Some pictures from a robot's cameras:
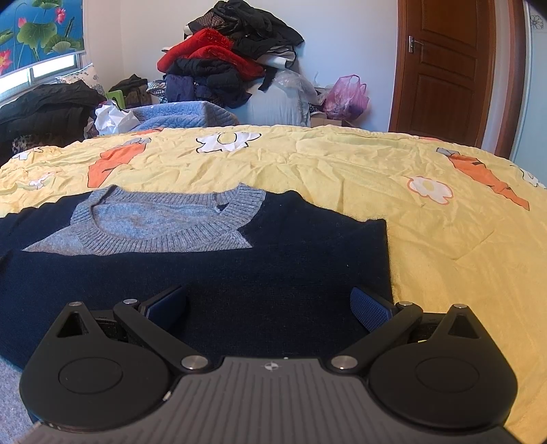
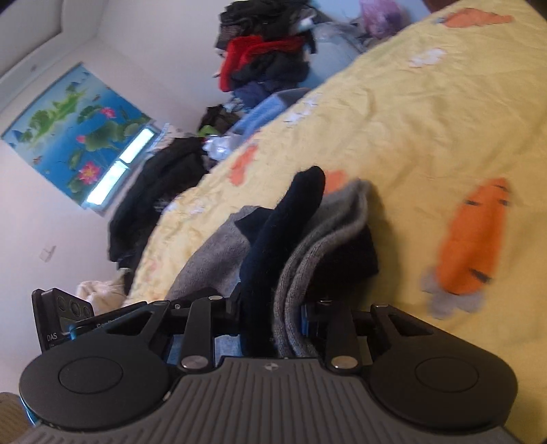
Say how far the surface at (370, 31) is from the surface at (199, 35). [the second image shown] roughly 161.2 cm
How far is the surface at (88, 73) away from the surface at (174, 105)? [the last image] roughly 119.3 cm
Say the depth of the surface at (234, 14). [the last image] roughly 131.2 cm
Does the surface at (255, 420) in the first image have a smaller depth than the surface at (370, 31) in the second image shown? yes
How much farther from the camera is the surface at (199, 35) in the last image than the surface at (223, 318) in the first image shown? 176.2 cm
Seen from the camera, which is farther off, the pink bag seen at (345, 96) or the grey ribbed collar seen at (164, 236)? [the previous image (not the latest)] the pink bag
